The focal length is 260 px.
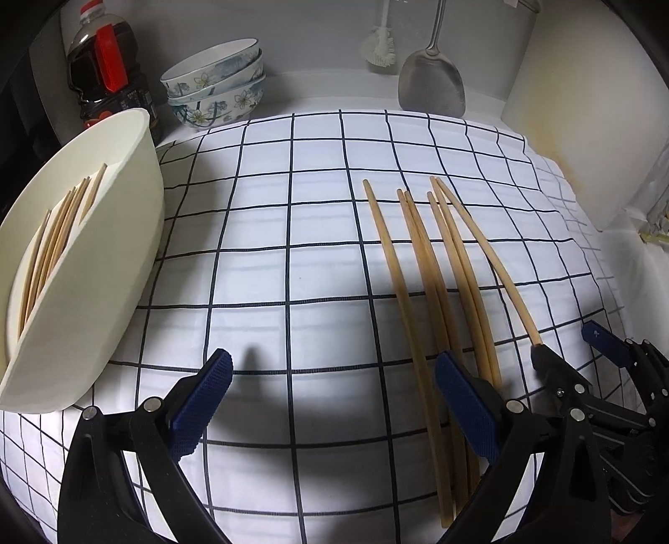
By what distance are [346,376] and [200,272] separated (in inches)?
4.39

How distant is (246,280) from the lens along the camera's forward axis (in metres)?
0.151

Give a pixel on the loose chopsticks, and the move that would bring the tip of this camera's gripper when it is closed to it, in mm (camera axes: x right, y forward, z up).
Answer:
(422, 272), offset (56, 25, 39)

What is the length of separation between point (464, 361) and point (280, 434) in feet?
0.350

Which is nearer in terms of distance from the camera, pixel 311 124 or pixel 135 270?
pixel 135 270

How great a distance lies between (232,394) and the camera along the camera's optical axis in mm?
117

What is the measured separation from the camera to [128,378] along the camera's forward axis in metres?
0.112

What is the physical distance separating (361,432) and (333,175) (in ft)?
0.609

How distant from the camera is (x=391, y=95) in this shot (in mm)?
303

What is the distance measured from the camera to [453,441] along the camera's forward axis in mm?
105

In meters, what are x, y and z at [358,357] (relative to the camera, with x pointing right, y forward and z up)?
(0.013, 0.131, -0.041)

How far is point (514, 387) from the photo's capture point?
0.395 ft

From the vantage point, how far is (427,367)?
0.419 feet

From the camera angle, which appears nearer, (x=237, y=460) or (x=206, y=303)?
(x=237, y=460)

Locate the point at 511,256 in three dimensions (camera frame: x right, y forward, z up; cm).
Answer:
(14.0, 16.8, 1.8)

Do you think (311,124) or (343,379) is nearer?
(343,379)

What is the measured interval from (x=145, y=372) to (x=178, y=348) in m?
0.029

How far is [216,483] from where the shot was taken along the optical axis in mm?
91
